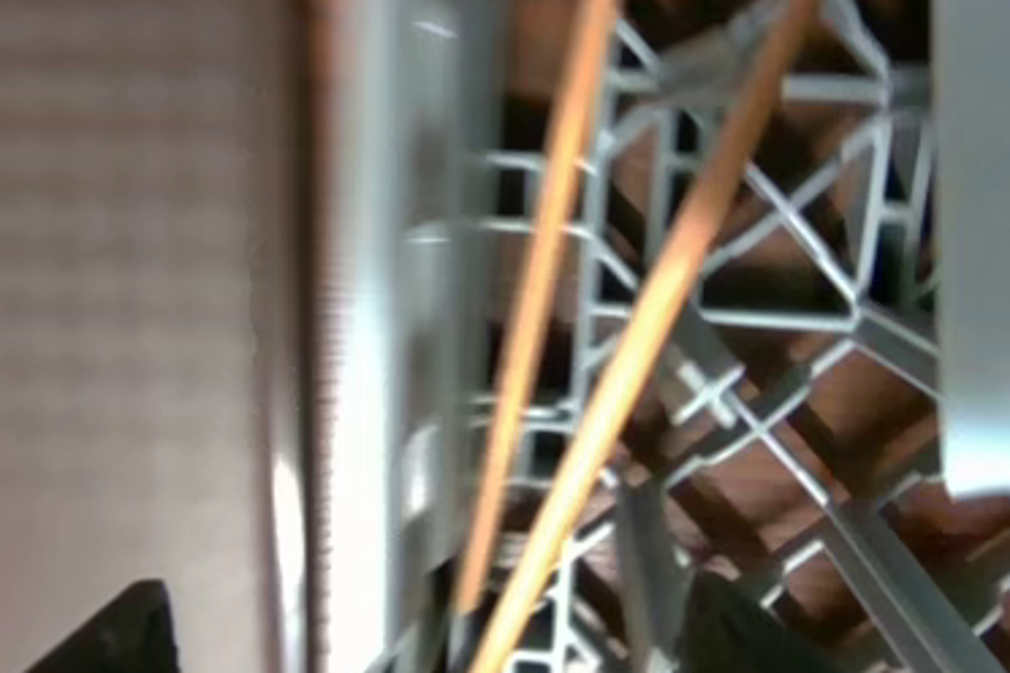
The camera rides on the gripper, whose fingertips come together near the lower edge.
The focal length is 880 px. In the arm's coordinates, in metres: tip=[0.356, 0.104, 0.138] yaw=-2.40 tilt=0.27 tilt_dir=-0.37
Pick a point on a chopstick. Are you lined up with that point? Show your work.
Chopstick: pixel (669, 280)
Spot straight below the gripper: (502, 363)
Offset right in the image ≈ 0.032 m
Offset up in the image ≈ 0.032 m
Image right, in the arm's axes = (cos(yaw), sin(yaw)) = (cos(-2.40), sin(-2.40)) = (-0.737, -0.675)
Image up, in the arm's axes = (-sin(yaw), cos(yaw)) = (0.675, -0.737)
Move = offset right × image right + offset up × image up = 0.032 × (-0.737, -0.675) + 0.032 × (0.675, -0.737) = (-0.002, -0.045) m
Goal = tip + move = (0.356, 0.104) + (-0.002, -0.045) = (0.354, 0.059) m
Distance to move = √((-0.002)² + (-0.045)²) = 0.045 m
Lined up (within 0.02 m)? 0.045 ≥ 0.02, so no
